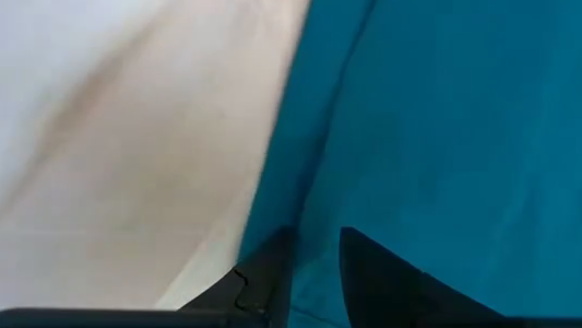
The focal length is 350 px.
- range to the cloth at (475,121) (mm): 153
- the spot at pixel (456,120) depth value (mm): 149
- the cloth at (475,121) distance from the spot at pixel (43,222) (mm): 160
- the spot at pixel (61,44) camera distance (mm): 87
